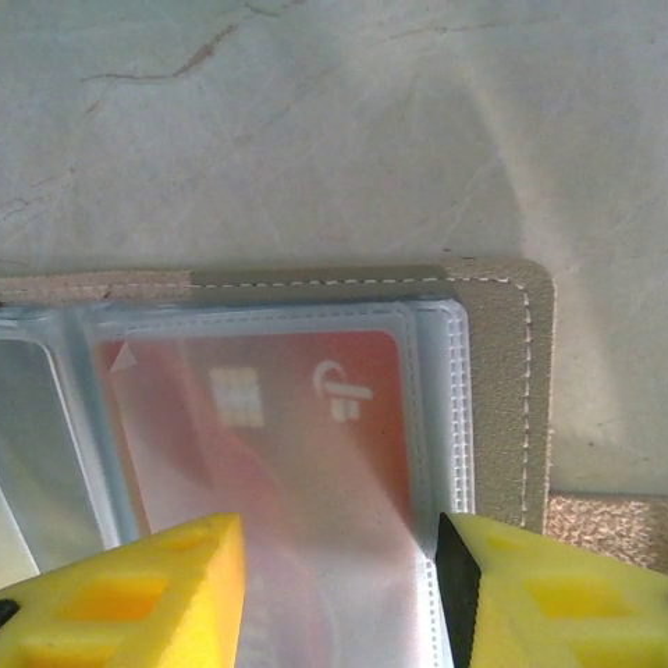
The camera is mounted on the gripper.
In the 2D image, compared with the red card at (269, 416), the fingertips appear lower.
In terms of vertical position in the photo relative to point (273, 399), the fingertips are further down.
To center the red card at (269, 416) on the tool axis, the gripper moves 13 mm left and 18 mm up.
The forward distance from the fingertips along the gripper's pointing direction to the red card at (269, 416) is 11 mm.
